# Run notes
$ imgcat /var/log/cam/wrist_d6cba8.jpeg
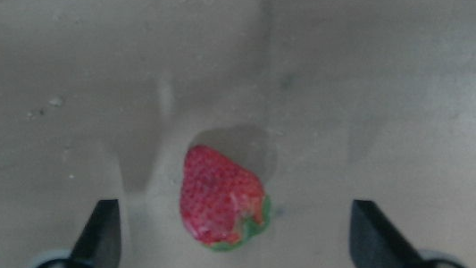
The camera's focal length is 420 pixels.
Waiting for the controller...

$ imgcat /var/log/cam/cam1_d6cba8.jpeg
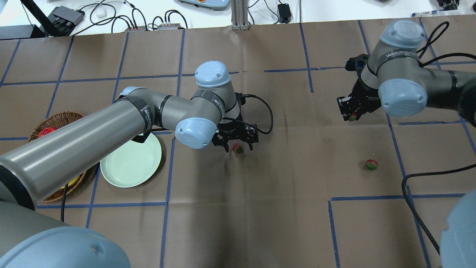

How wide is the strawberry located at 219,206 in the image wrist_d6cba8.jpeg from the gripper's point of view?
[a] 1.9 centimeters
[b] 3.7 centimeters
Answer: [b]
